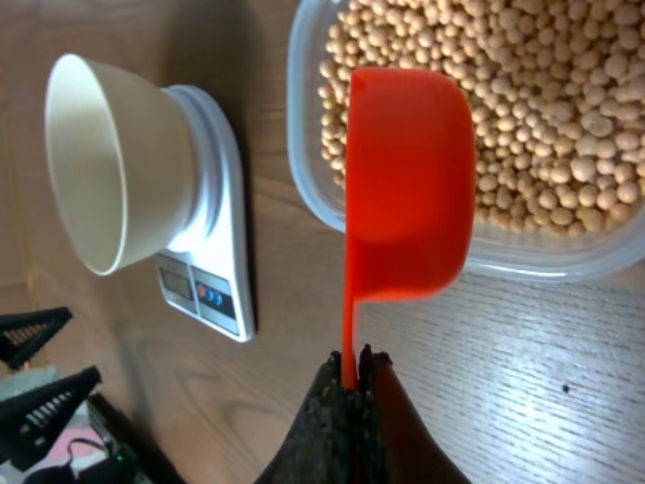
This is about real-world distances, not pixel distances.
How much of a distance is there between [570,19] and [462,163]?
0.306 feet

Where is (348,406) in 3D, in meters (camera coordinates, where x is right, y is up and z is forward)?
(0.005, -0.029, 0.076)

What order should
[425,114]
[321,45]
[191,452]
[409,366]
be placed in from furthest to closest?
[191,452]
[409,366]
[321,45]
[425,114]

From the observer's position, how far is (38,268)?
0.964 meters

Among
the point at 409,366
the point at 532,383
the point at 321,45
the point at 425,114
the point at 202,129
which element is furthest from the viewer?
the point at 202,129

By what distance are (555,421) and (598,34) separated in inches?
7.06

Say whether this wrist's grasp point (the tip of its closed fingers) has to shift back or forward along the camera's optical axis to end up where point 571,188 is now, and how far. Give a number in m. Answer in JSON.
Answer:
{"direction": "forward", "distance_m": 0.053}

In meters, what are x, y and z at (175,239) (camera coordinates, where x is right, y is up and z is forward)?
(-0.125, 0.002, 0.378)

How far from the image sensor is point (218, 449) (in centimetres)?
49.8

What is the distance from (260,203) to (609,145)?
0.266 metres

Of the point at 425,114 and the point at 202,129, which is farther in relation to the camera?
the point at 202,129

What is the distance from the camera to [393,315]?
0.279 meters

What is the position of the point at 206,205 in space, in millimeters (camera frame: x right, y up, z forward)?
(-91, 29, 349)

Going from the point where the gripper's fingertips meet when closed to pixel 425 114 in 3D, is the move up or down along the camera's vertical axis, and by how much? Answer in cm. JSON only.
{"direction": "up", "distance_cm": 6.1}

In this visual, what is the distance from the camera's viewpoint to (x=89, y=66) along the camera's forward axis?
0.971 ft

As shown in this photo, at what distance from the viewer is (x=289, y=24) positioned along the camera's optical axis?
301 millimetres

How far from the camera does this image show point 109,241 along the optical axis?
0.396m

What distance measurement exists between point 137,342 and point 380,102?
0.612m

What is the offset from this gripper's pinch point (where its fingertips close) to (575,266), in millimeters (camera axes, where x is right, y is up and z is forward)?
(74, 27, 35)

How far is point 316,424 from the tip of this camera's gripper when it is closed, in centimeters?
2.5

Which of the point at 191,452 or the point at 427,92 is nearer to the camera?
the point at 427,92

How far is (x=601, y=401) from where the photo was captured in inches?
7.76

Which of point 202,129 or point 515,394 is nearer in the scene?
point 515,394

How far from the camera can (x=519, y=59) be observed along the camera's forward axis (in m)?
0.159

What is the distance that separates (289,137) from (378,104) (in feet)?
0.405

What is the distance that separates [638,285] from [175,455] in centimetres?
59.4

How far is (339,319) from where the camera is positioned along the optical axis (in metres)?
0.316
